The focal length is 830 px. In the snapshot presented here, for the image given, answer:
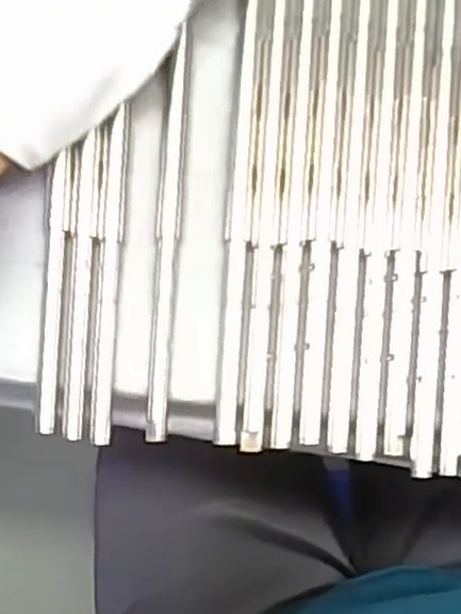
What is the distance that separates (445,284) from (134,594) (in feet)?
0.826

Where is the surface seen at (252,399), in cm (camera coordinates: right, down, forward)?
(0.8, 3.3, 29.6)

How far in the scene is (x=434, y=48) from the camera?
0.311 m

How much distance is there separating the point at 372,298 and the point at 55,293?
11.3 cm

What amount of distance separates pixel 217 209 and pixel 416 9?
100mm

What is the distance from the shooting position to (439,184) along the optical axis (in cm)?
30.4

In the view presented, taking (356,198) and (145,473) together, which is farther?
(145,473)

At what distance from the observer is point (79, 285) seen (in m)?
0.301

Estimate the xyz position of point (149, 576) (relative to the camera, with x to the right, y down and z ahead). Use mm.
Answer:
(-44, 147, 437)

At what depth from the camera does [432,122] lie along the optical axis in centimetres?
30.6

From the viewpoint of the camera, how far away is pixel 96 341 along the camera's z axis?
299 millimetres

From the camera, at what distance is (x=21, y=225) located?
12.22 inches

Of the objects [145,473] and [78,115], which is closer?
[78,115]

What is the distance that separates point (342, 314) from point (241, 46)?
0.102 m

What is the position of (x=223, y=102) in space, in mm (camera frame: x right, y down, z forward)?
(-3, -73, 313)

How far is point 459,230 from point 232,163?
8.4cm

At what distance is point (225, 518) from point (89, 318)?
175 mm

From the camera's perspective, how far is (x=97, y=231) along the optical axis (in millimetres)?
304

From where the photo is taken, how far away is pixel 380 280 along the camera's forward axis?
0.300 m

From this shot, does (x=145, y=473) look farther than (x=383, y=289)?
Yes

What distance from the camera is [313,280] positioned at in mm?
301
